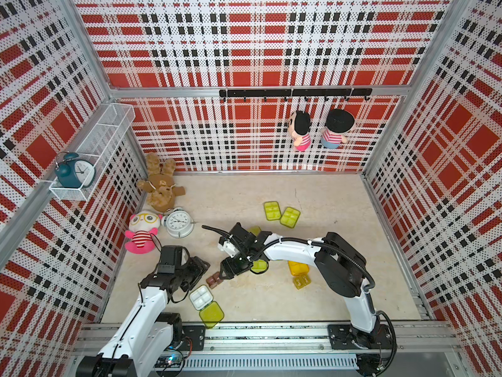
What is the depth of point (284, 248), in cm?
61.2
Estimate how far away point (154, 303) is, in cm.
54.0
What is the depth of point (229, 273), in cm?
76.6
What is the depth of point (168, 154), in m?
1.197
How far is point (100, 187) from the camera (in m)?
0.879
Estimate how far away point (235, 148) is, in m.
1.179
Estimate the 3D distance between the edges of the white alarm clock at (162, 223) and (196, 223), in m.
0.143
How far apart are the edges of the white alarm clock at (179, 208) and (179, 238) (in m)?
0.137
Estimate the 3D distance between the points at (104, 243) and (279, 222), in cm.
72.0
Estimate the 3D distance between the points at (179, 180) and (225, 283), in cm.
61.2
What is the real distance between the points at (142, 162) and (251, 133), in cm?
56.7
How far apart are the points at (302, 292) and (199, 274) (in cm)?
38.7
